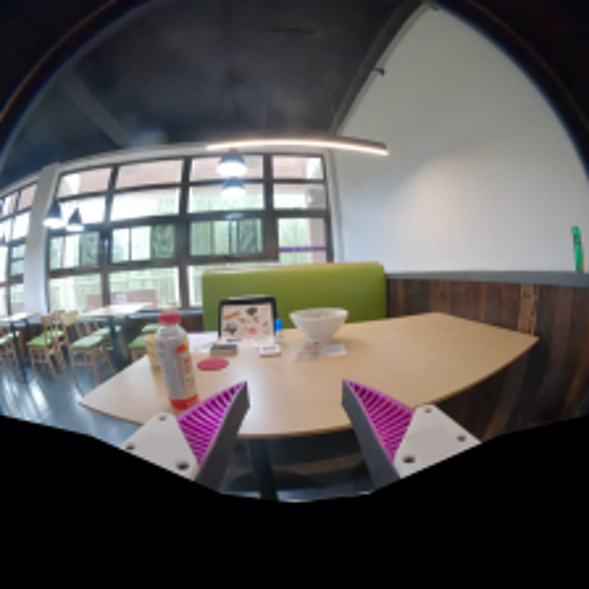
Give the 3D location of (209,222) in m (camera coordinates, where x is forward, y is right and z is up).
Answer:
(3.082, -1.270, 1.038)

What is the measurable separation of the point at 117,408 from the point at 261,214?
3.257 meters

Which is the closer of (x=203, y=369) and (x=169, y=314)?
(x=169, y=314)

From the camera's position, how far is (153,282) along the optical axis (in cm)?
291.3

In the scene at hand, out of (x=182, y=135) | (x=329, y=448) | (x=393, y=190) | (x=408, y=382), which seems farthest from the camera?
(x=182, y=135)

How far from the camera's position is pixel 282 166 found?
10.679ft

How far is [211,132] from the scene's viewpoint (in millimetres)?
2667

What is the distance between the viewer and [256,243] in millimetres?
3255

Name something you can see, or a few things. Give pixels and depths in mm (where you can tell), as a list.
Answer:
- white wall (487, 185)
- pale wooden table (343, 369): 522 mm
- white bowl-like vessel (319, 329): 717 mm
- long lamp (314, 143): 1182 mm
- green bench seat (295, 285): 1523 mm
- red cap (169, 319): 350 mm

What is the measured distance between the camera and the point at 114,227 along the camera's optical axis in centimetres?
257.9

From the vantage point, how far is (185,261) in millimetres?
3035

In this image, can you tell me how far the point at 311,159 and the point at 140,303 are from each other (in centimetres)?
353.8

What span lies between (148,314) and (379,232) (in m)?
3.000

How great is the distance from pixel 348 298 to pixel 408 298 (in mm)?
418

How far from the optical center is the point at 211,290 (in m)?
1.478

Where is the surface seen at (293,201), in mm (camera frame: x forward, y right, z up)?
(3335, -43, 1412)

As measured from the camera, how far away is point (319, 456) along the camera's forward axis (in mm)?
1089

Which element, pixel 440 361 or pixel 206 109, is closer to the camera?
pixel 440 361
